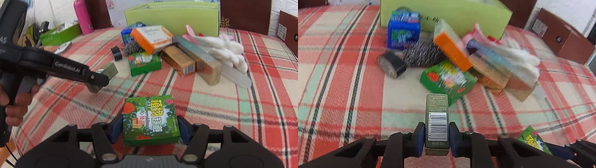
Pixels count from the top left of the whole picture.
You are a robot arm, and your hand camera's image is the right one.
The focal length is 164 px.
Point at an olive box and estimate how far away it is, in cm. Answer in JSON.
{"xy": [436, 124], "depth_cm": 14.1}
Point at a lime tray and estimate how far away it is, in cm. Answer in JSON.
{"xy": [446, 4], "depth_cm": 29.0}
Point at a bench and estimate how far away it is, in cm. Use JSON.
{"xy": [318, 72], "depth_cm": 20.7}
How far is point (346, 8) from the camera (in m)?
0.358
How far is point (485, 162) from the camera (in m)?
0.068
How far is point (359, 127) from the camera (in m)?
0.173
